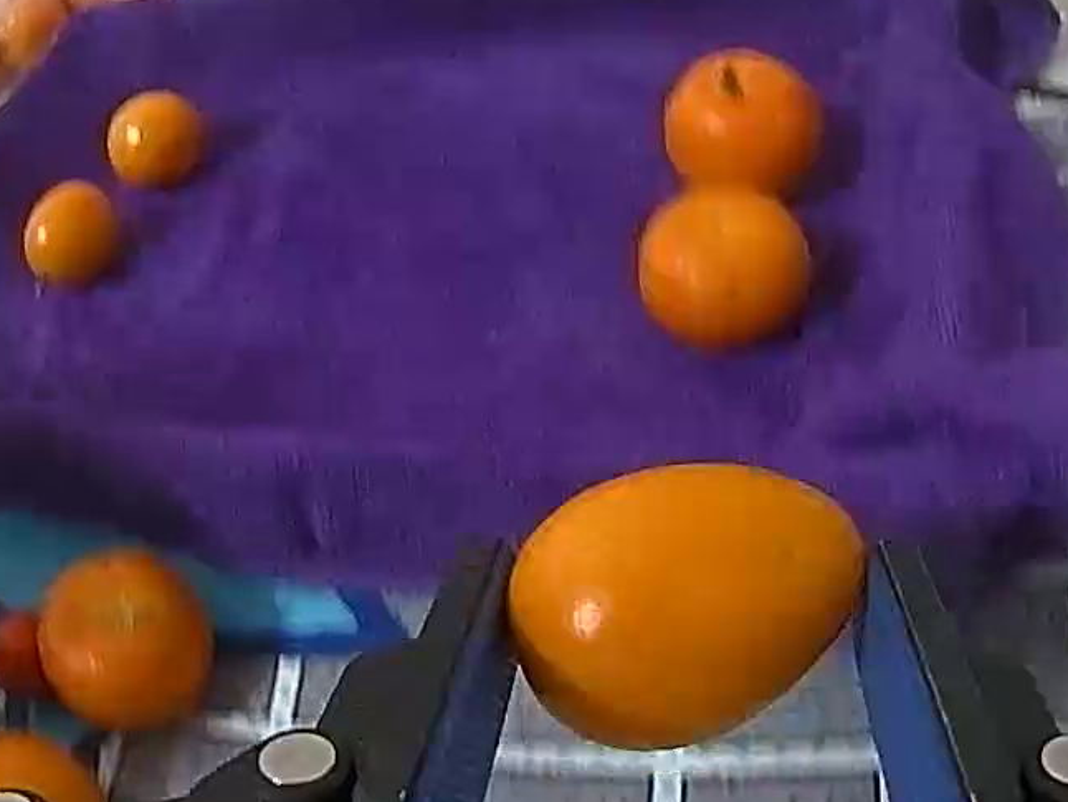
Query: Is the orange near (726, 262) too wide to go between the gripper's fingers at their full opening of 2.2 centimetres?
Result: Yep.
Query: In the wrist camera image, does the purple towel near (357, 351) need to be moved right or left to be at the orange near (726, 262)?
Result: Right.
